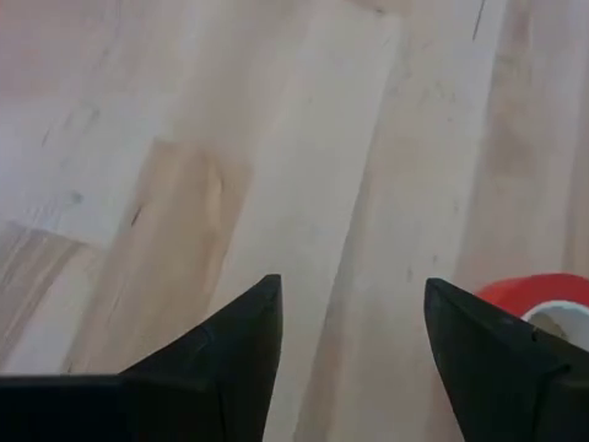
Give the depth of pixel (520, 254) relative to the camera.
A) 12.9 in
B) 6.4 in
B
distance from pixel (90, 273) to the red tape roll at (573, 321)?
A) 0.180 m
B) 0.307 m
A
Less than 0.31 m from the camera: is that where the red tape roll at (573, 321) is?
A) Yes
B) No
A
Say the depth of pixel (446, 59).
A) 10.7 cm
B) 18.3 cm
B
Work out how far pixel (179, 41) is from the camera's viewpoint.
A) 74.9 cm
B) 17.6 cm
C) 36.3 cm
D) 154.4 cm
B
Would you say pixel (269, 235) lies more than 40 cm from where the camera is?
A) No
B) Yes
A
